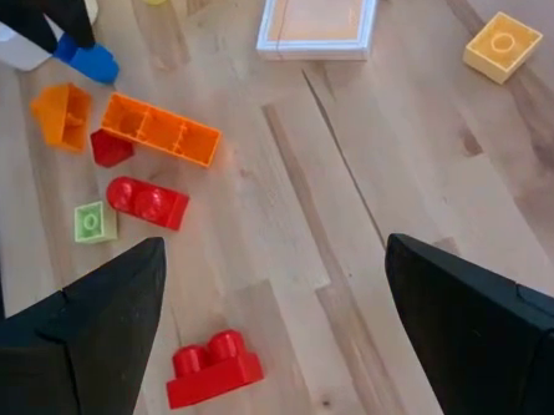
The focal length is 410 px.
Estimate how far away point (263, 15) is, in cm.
34.2
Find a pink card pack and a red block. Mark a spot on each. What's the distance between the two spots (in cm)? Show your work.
Pink card pack: pixel (319, 15), depth ≈ 32.3 cm
Red block: pixel (213, 369), depth ≈ 28.0 cm
Gap in the image plane ≈ 27.5 cm
Depth gap = 32.3 - 28.0 = 4.3 cm
Total distance = √(gap in the image plane² + depth gap²) = √(27.5² + 4.3²) = 27.8 cm
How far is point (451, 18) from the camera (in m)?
0.302
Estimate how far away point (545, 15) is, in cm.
27.8
